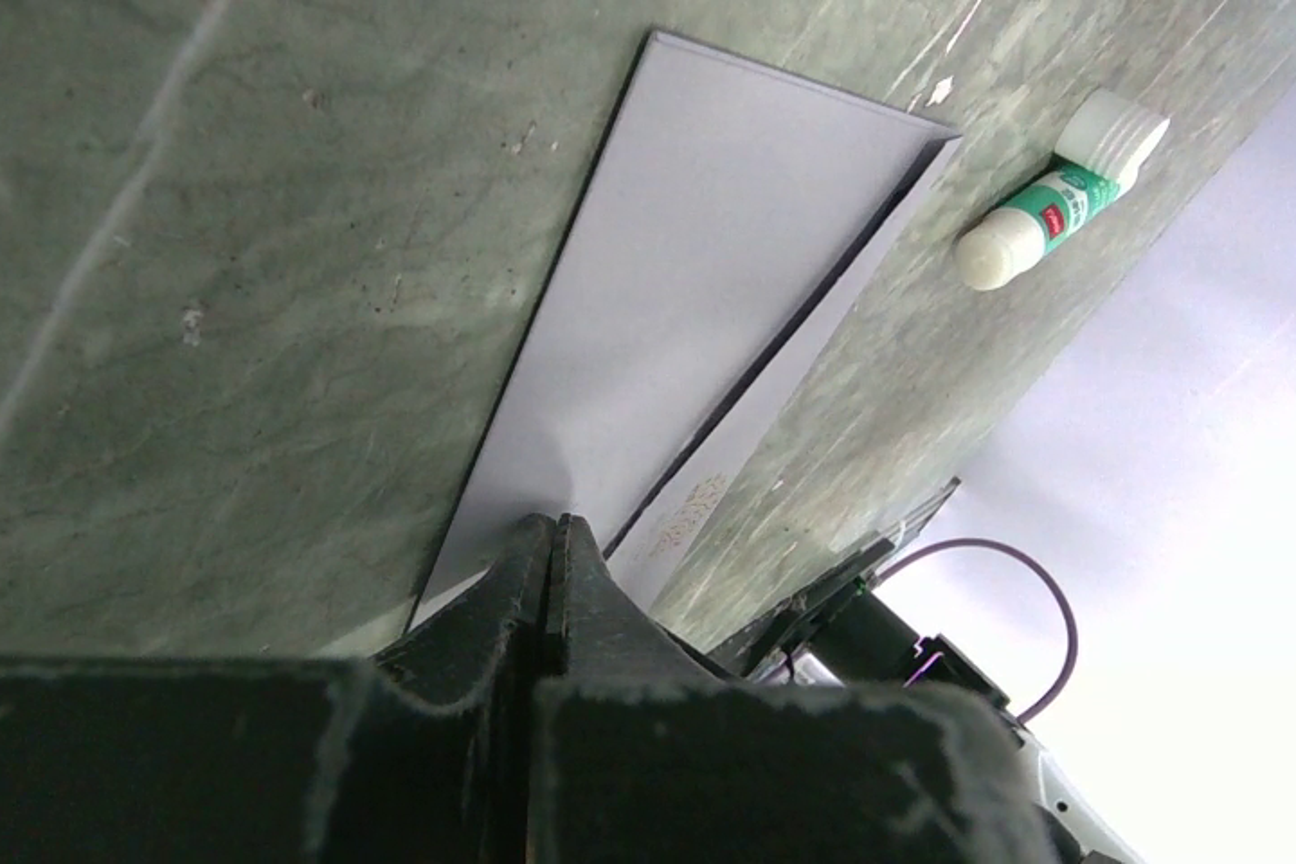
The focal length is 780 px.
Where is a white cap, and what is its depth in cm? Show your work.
Location: (1115, 130)
Edges: (1072, 117), (1149, 154)
Span in the image = sqrt((1149 - 1072)^2 + (154 - 117)^2) = 85 px
Real span ≈ 2.3 cm
Depth = focal length * real span / span in the image = 780 * 2.3 / 85 = 21.1 cm
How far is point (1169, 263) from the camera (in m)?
0.644
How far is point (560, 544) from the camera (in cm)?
12.3
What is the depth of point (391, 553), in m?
0.123
